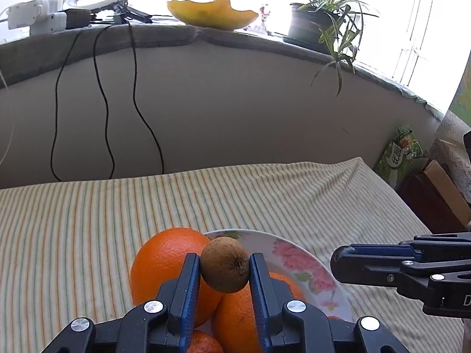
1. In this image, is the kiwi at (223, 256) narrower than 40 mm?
Yes.
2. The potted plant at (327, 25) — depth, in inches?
14.9 in.
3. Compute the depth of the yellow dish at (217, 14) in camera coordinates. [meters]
0.335 m.
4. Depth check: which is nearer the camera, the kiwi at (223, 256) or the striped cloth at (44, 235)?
The kiwi.
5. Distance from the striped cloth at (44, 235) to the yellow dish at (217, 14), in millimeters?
419 mm.
